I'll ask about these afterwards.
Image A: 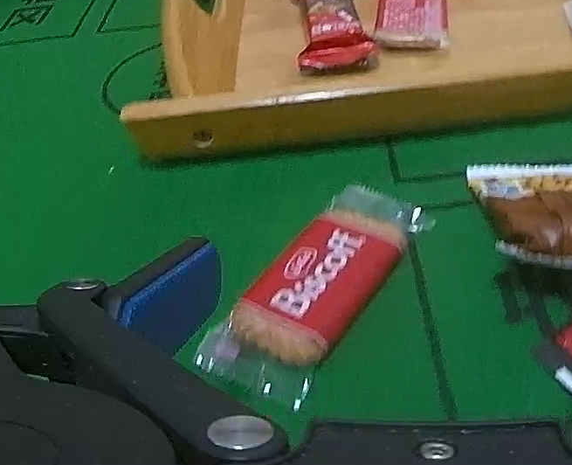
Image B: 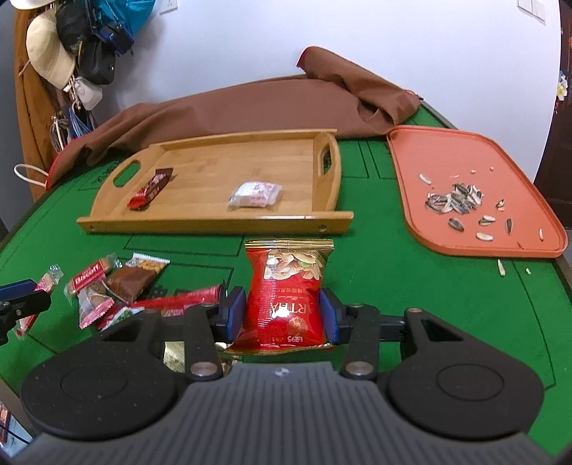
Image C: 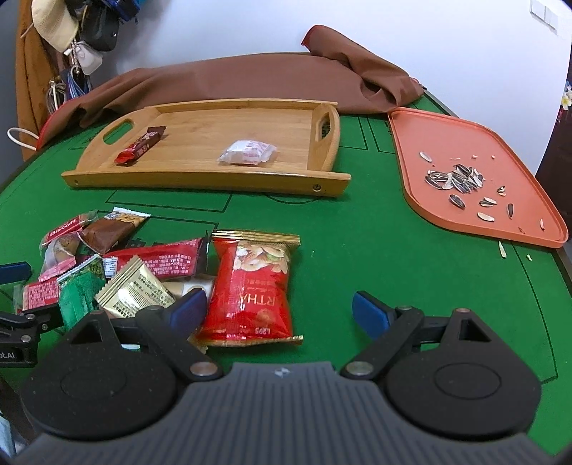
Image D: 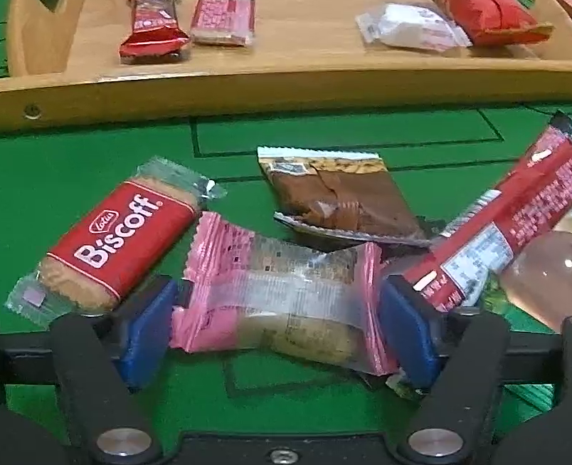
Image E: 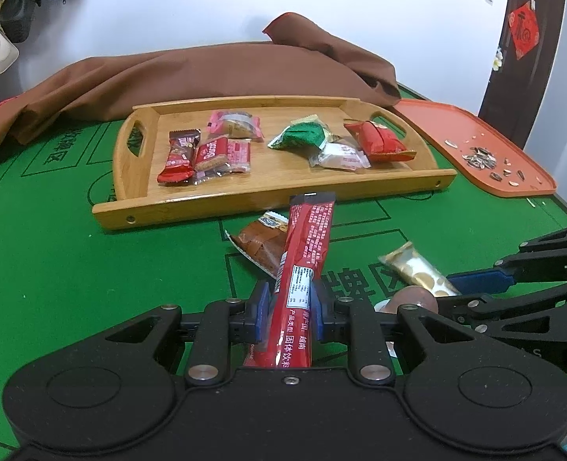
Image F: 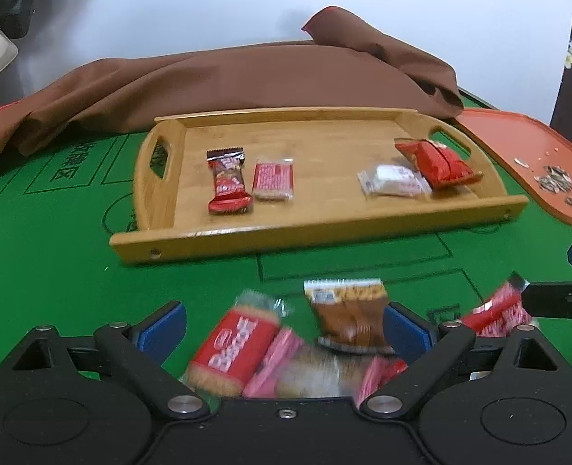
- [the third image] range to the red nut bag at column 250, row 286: 14.9 cm
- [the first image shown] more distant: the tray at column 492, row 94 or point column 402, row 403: the tray at column 492, row 94
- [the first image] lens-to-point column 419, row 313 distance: 20.3 cm
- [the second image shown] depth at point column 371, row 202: 32.0 cm
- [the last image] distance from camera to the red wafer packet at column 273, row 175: 31.4 cm
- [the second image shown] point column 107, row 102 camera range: 100.4 cm
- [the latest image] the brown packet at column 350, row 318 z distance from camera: 19.0 cm
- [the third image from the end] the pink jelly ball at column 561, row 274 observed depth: 15.8 cm
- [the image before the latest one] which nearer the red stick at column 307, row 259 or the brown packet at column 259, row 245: the red stick
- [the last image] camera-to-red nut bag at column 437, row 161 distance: 30.7 cm
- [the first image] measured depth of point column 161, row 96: 31.4 cm
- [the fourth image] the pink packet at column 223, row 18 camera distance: 28.8 cm
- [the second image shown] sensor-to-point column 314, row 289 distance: 13.9 cm
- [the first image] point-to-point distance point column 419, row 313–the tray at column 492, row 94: 10.3 cm
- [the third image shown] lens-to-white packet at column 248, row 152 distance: 27.8 cm
